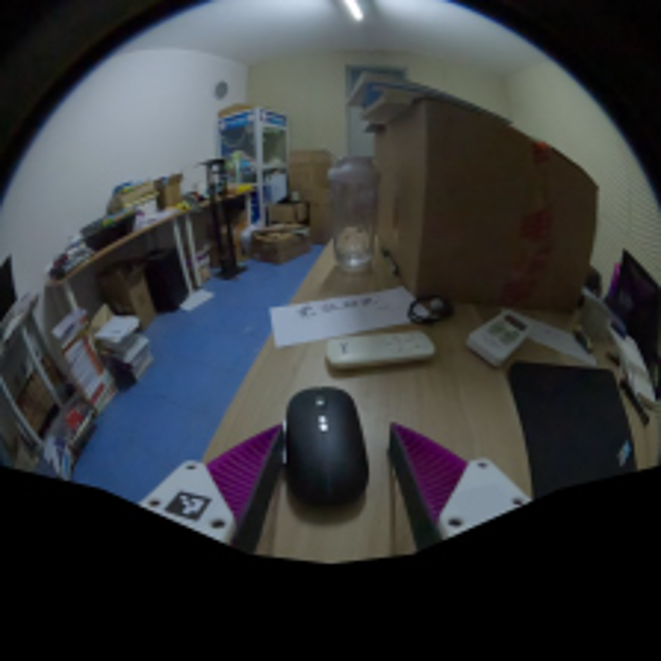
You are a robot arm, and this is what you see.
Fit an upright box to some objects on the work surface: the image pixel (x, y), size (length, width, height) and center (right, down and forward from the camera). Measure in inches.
1. black computer mouse: [326, 447]; [3.2, 2.1, 1.6]; [-0.1, 3.3, 6.6] in

